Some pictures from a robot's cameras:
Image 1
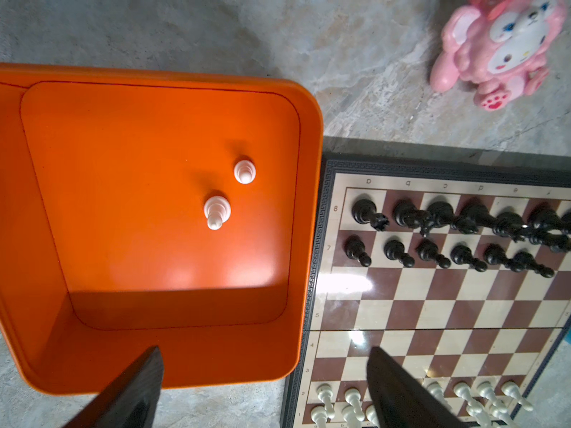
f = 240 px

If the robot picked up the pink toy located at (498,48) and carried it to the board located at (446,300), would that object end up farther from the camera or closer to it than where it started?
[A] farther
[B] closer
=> [A]
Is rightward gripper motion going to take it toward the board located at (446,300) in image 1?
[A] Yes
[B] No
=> [A]
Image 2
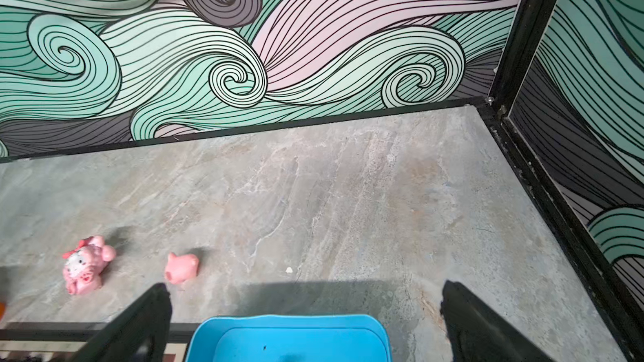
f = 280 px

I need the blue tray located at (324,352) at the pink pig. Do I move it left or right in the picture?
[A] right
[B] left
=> [B]
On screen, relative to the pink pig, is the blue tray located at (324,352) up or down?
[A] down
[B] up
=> [A]
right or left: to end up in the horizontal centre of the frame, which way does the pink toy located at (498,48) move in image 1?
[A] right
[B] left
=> [B]
